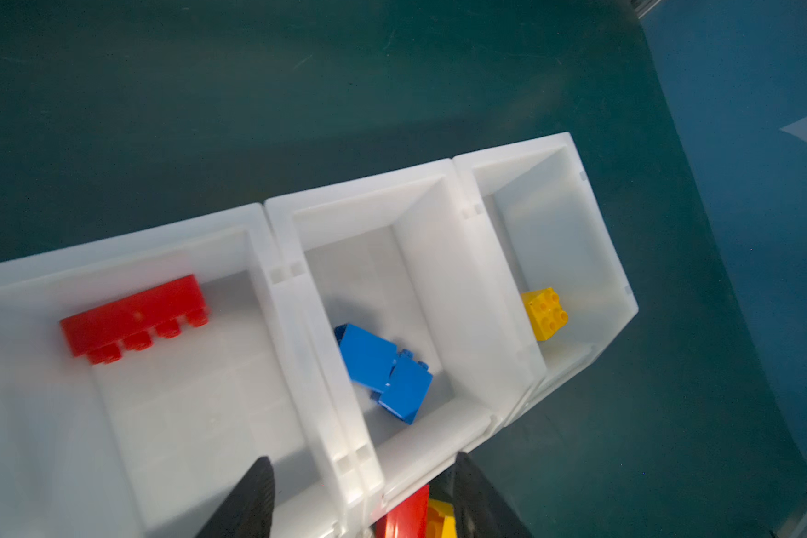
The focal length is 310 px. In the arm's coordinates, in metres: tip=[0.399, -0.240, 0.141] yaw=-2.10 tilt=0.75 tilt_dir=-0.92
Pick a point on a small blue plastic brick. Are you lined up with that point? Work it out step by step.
Small blue plastic brick: at (403, 397)
Going straight down, the gripper lands at: (322, 426)
Error right in the picture ≈ 0.072 m
Error up in the picture ≈ 0.002 m
Picture right, in the arm's axes = (cos(yaw), sin(yaw)) = (cos(-2.10), sin(-2.10)) = (-0.505, -0.863)
Picture up, in the arm's axes = (-sin(yaw), cos(yaw)) = (0.863, -0.505)
Move = error right * picture right + error up * picture up = 0.072 * (-0.505, -0.863) + 0.002 * (0.863, -0.505) = (-0.035, -0.063) m
New position = tip + move = (0.399, -0.240) + (-0.035, -0.063) = (0.364, -0.303) m
Length of the move = sqrt((-0.035)^2 + (-0.063)^2) = 0.072 m
Lined up (within 0.02 m)? 0.072 >= 0.02, so no
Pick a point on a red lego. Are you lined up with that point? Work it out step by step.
Red lego: at (124, 320)
Going straight down, the gripper lands at: (322, 426)
Error right in the picture ≈ -0.096 m
Error up in the picture ≈ 0.048 m
Picture right, in the arm's axes = (cos(yaw), sin(yaw)) = (cos(-2.10), sin(-2.10)) = (-0.505, -0.863)
Picture up, in the arm's axes = (-sin(yaw), cos(yaw)) = (0.863, -0.505)
Move = error right * picture right + error up * picture up = -0.096 * (-0.505, -0.863) + 0.048 * (0.863, -0.505) = (0.090, 0.059) m
New position = tip + move = (0.399, -0.240) + (0.090, 0.059) = (0.489, -0.181) m
Length of the move = sqrt(0.090^2 + 0.059^2) = 0.108 m
Lined up (within 0.02 m)? 0.108 >= 0.02, so no
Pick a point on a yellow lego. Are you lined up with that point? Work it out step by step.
Yellow lego: at (540, 301)
Going straight down, the gripper lands at: (322, 426)
Error right in the picture ≈ 0.186 m
Error up in the picture ≈ 0.068 m
Picture right, in the arm's axes = (cos(yaw), sin(yaw)) = (cos(-2.10), sin(-2.10)) = (-0.505, -0.863)
Picture up, in the arm's axes = (-sin(yaw), cos(yaw)) = (0.863, -0.505)
Move = error right * picture right + error up * picture up = 0.186 * (-0.505, -0.863) + 0.068 * (0.863, -0.505) = (-0.035, -0.195) m
New position = tip + move = (0.399, -0.240) + (-0.035, -0.195) = (0.364, -0.435) m
Length of the move = sqrt((-0.035)^2 + (-0.195)^2) = 0.198 m
Lined up (within 0.02 m)? 0.198 >= 0.02, so no
